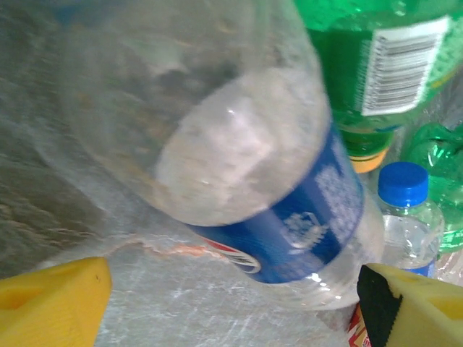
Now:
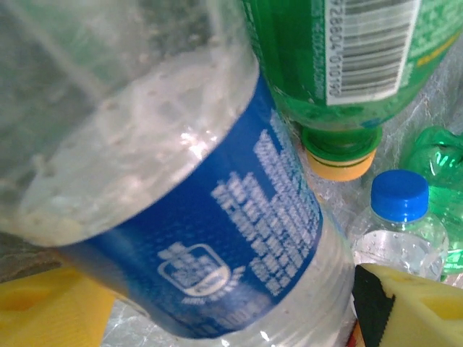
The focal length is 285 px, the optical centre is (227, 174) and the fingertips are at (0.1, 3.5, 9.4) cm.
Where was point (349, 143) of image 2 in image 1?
[367, 142]
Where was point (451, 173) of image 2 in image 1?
[446, 164]
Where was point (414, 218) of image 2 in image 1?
[416, 203]
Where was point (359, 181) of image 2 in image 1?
[367, 172]
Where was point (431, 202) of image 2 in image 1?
[429, 189]
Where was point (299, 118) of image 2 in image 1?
[337, 124]
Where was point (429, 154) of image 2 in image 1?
[427, 147]
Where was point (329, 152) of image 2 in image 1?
[351, 149]
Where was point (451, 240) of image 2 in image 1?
[446, 222]
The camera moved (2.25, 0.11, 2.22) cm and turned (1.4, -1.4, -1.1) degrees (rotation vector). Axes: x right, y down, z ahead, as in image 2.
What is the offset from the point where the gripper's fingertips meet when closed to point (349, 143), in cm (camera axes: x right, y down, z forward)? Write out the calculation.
Match in image 1: (367, 142)
Lens distortion: small
Without the rotation = (367, 142) rotated by (-1.4, 1.4, 1.1) degrees = (376, 151)
Parallax in x = 376 - 349 = 27 px
Pixels from centre = 376 - 227 = 149 px
Depth = (focal length * move right - pixels from centre * move ahead) / parallax = (285 * 2.25 - 149 * 2.22) / 27 = (641.25 - 330.78) / 27 = 310.47 / 27 = 11.5 cm
Right of the camera = (x - centre x) * depth / focal length = (349 - 227) * 11.5 / 285 = 4.9 cm
Down from the camera = (y - centre y) * depth / focal length = (143 - 174) * 11.5 / 285 = -1.3 cm
Offset = (right, down, depth) - fingertips = (4.9, -1.3, 11.5) - (0.1, 3.5, 9.4) = (4.8, -4.8, 2.1) cm
Is that point where the fingertips would close? no
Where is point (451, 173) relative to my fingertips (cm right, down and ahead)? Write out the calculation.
Match in image 1: (446, 164)
Lens distortion: small
Without the rotation = (446, 164) rotated by (-1.4, 1.4, 1.1) degrees = (457, 175)
Parallax in x = 457 - 451 = 6 px, too small to triangulate
Depth ≈ 18.0 cm
Right of the camera ≈ 14.3 cm
Down from the camera ≈ 0.0 cm
Offset = (right, down, depth) - fingertips = (14.3, 0.0, 18.0) - (0.1, 3.5, 9.4) = (14.2, -3.5, 8.6) cm
Is that point where the fingertips would close? no
